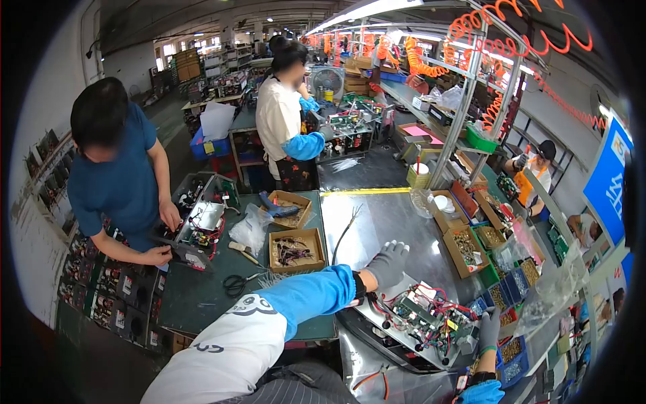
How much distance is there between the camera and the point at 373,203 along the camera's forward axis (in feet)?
3.543

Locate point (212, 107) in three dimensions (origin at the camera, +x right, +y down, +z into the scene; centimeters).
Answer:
(-120.4, -101.4, 183.8)

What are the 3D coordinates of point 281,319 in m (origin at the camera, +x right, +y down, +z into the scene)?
(-0.062, 0.177, 0.267)

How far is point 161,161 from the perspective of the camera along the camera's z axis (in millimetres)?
635

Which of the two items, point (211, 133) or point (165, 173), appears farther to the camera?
point (211, 133)

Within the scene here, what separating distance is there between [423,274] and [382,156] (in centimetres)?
88.8

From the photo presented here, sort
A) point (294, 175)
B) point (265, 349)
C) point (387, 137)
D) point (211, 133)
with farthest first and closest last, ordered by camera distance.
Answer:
point (211, 133), point (387, 137), point (294, 175), point (265, 349)

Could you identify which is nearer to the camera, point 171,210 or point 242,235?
point 171,210

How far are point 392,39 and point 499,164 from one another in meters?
2.266

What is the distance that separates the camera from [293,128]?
943 millimetres

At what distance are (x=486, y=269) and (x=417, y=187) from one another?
61.9cm

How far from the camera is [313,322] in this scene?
65.7 centimetres

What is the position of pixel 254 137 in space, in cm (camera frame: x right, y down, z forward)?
(-68.5, -63.1, 190.3)

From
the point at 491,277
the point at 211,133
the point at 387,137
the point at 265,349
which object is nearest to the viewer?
the point at 265,349

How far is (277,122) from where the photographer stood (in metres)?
0.897

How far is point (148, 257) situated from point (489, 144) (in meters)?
1.642

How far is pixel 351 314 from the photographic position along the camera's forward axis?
672mm

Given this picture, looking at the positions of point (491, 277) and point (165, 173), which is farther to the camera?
point (491, 277)

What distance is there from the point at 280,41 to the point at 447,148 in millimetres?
973

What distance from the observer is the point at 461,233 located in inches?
34.96

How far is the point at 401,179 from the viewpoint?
1.248 meters

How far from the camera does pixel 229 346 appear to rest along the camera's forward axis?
7.18 inches

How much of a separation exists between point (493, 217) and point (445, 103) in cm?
88.1
